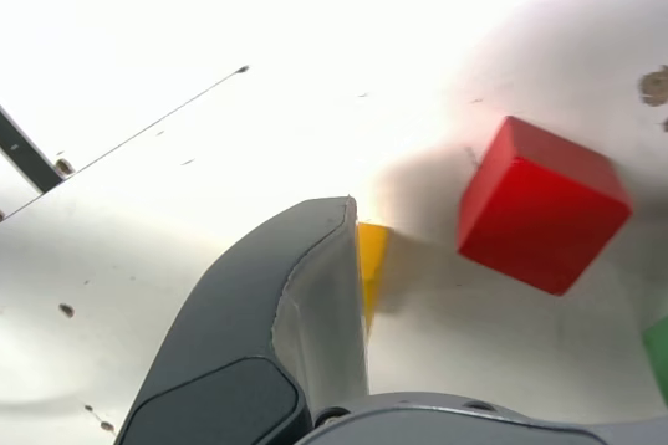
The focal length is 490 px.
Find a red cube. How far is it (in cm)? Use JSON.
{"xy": [544, 203], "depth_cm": 14.9}
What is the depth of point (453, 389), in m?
0.26
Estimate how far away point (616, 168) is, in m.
0.18
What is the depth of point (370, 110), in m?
0.19
